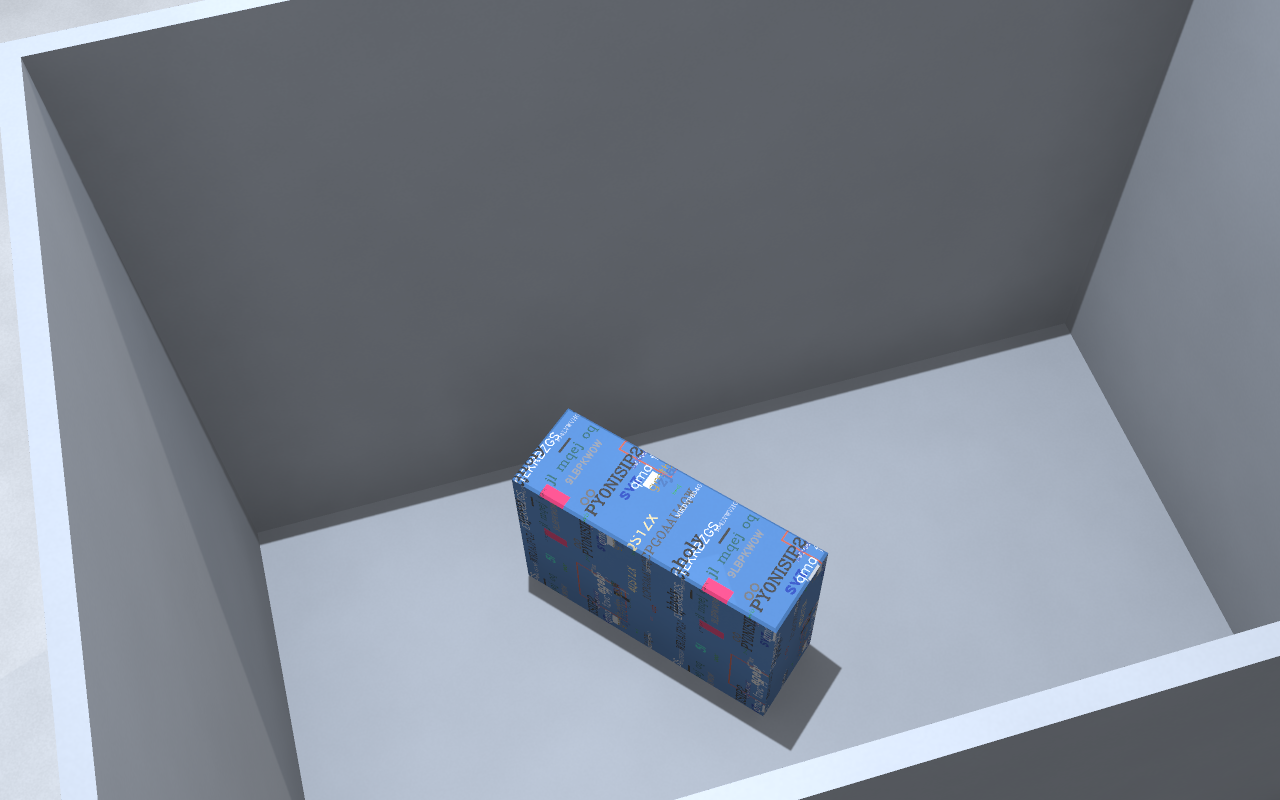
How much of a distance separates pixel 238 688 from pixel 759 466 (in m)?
0.196

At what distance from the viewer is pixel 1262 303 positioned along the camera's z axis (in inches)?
16.29

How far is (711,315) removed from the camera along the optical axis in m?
0.471

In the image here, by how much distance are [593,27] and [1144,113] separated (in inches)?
7.28

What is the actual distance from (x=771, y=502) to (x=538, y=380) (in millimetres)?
91

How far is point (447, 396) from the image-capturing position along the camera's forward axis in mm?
466

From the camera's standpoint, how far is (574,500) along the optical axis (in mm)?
432

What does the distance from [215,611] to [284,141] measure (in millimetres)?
118

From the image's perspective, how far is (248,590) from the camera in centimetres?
44.7

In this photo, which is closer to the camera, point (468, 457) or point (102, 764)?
point (102, 764)

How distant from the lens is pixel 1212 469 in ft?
1.520

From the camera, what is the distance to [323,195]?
0.377 meters

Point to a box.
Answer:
(668,560)

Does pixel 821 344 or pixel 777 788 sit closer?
pixel 777 788

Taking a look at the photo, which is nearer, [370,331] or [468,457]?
[370,331]

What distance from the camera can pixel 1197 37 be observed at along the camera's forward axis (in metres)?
0.412

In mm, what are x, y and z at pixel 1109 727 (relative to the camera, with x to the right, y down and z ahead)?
(77, 54, 249)

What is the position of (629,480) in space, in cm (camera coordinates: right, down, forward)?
(-0.3, 2.3, 43.5)
